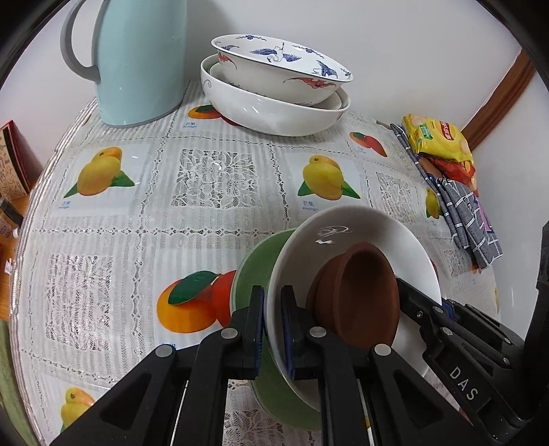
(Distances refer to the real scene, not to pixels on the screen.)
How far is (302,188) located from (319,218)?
106 millimetres

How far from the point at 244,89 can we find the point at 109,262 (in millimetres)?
212

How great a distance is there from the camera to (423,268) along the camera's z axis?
11.9cm

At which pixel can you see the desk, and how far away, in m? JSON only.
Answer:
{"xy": [206, 178], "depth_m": 0.185}

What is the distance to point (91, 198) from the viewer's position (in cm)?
14.3

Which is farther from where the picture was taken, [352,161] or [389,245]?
[352,161]

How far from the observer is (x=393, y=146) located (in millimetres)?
346

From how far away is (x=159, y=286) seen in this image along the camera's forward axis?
0.446 feet

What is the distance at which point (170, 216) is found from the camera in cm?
16.0

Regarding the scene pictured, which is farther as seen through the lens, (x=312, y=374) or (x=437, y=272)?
(x=437, y=272)

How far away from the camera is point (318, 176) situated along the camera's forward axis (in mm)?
220

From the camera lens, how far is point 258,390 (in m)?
0.094

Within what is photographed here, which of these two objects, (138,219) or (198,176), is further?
(198,176)

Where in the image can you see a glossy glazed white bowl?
(347, 240)

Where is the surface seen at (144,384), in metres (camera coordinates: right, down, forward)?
(-0.042, 0.048, 0.048)

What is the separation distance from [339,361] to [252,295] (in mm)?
53

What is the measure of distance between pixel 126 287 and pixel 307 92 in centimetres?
24.2

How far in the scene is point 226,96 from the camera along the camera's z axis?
0.551 ft

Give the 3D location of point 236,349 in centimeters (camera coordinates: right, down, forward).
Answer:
(-1.3, 4.2, 7.2)
